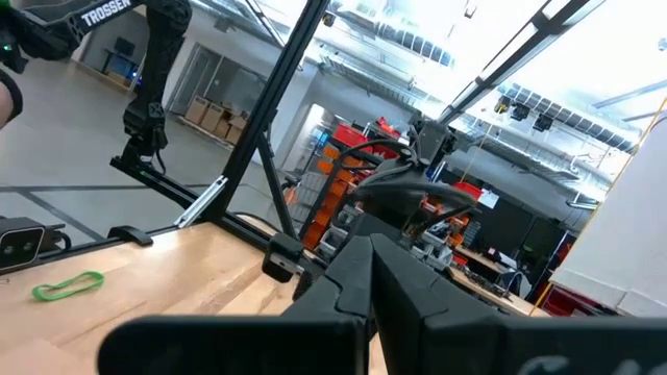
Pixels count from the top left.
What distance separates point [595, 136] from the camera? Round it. about 371 cm
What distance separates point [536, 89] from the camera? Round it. about 370 cm
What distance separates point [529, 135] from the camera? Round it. about 418 cm
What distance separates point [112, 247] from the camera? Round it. about 47 cm
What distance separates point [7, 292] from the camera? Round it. about 32 cm
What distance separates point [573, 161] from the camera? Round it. about 408 cm
